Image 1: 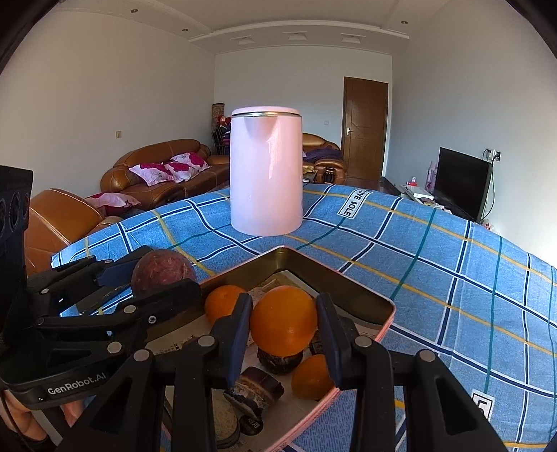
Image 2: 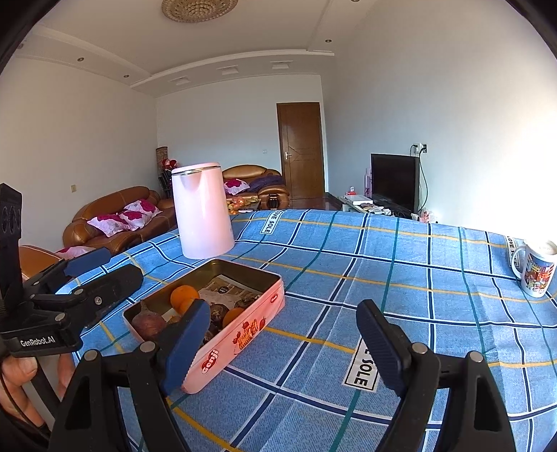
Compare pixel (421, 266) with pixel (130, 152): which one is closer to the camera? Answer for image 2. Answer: pixel (421, 266)
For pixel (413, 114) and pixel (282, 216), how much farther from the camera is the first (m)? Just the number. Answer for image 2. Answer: 0.86
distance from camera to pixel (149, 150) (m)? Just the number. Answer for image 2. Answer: 3.70
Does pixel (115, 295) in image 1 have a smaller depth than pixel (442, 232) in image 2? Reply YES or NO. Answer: YES
